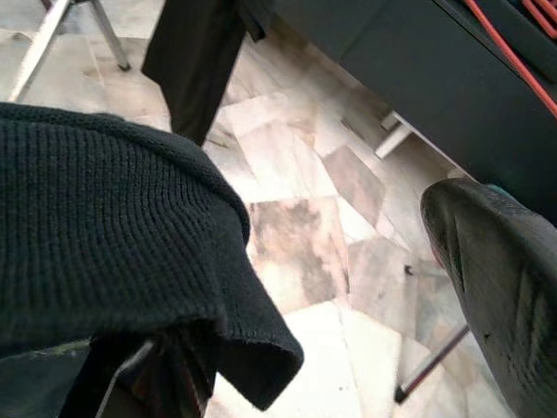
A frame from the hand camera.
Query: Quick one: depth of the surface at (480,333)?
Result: About 0.078m
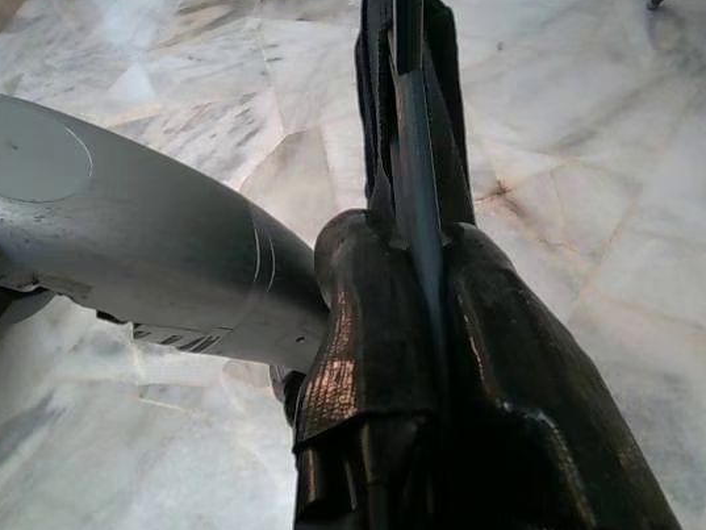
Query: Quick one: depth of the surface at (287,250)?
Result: About 0.295m
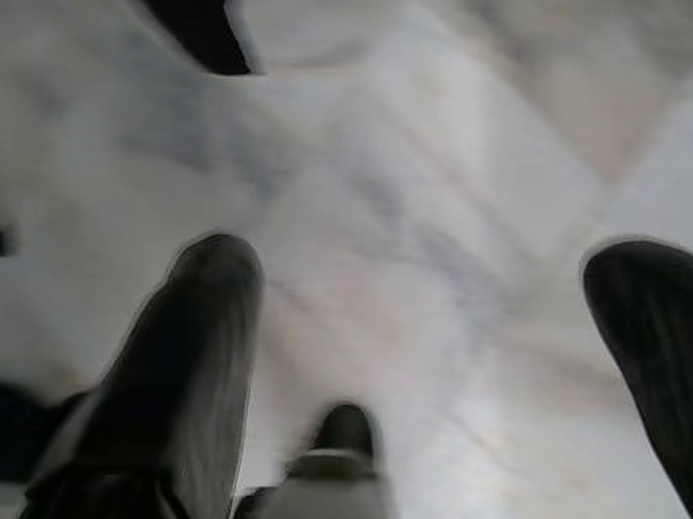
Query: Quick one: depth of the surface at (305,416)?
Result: About 0.602m
